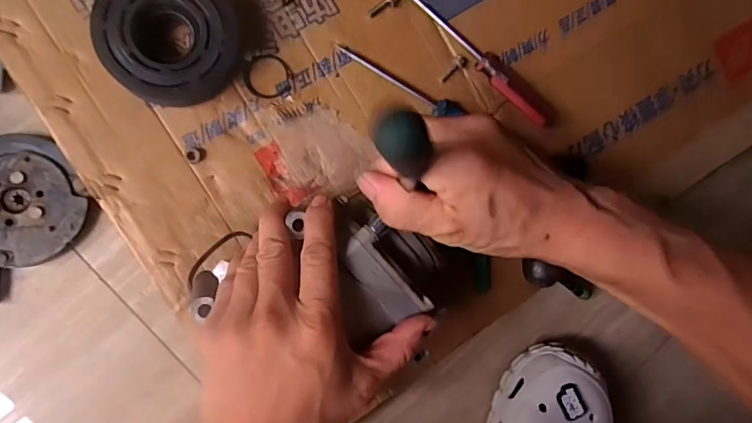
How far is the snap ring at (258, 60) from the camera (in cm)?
41.6
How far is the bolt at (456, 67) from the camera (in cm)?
44.0
